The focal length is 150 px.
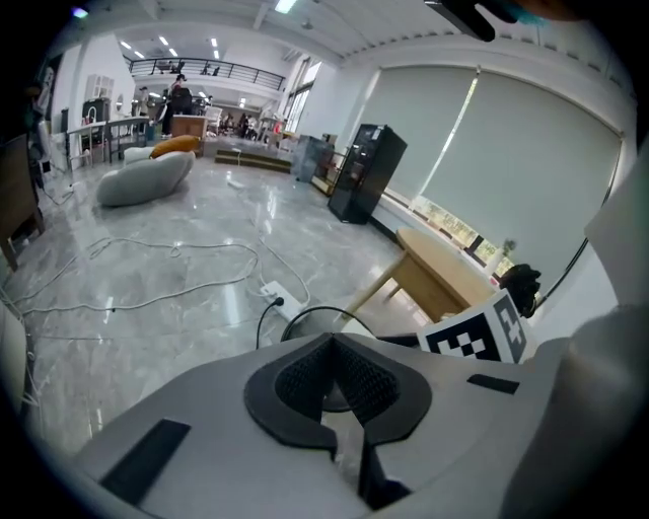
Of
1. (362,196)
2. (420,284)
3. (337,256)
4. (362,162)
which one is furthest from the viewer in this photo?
(362,196)

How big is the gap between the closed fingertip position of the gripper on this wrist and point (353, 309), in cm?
57.7

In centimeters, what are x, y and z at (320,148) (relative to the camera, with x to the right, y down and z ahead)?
(-14.7, -190.1, 230.7)

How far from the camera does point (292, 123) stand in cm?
431.8

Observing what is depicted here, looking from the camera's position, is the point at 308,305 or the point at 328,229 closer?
the point at 308,305

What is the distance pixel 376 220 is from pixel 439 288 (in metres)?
1.70

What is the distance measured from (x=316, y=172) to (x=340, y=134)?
2.750 ft

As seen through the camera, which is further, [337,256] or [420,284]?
[337,256]

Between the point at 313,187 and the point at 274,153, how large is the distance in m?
1.58

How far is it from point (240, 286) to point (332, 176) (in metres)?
2.48

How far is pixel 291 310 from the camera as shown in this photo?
58.4cm

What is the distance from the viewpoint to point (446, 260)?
46.8 cm

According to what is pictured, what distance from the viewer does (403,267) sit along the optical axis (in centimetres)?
46.4

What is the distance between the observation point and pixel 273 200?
1470mm

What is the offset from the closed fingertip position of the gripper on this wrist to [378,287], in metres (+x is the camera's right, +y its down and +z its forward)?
(0.183, 0.058, 0.463)

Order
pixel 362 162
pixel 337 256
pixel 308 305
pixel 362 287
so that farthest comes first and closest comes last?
pixel 362 162, pixel 337 256, pixel 362 287, pixel 308 305

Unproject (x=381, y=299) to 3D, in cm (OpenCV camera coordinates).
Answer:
(31.7, 24.9, 88.9)

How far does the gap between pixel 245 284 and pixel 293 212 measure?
945 millimetres

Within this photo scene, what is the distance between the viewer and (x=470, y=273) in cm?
48.6

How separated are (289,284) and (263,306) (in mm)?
180

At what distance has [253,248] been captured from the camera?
32.34 inches

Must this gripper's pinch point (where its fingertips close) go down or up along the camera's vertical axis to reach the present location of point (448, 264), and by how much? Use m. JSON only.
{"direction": "up", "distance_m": 0.035}

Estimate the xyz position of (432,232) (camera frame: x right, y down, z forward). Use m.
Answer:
(1.037, -0.264, 1.369)

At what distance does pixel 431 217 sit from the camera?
158.2 cm

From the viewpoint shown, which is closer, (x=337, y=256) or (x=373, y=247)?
(x=337, y=256)

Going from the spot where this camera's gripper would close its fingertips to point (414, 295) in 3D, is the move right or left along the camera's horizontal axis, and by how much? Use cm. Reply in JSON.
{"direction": "right", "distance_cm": 25.3}

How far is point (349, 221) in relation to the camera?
5.531 feet
